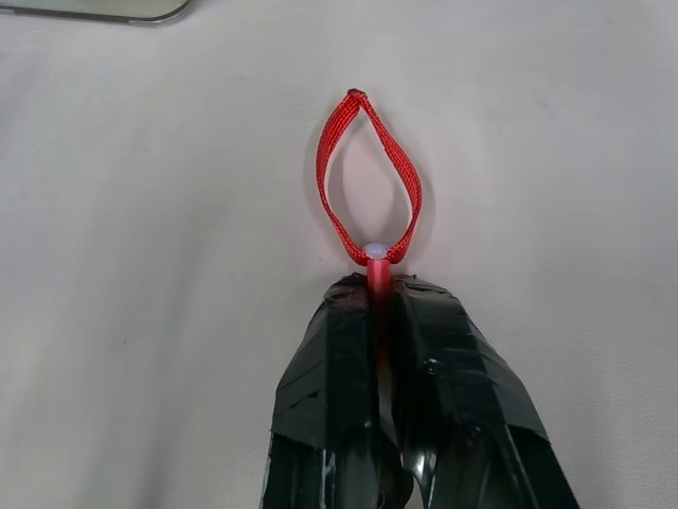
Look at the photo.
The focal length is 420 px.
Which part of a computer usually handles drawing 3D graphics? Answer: The graphics card (GPU)
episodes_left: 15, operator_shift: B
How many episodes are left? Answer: 15 episodes
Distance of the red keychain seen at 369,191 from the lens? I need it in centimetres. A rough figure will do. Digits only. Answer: 12
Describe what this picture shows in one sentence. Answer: A gripper with two black, tape-wrapped fingers is holding a small object with a red strap loop over a plain whitish surface, with the edge of a metal-rimmed item at the top left.
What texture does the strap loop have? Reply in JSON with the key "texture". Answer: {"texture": "woven"}
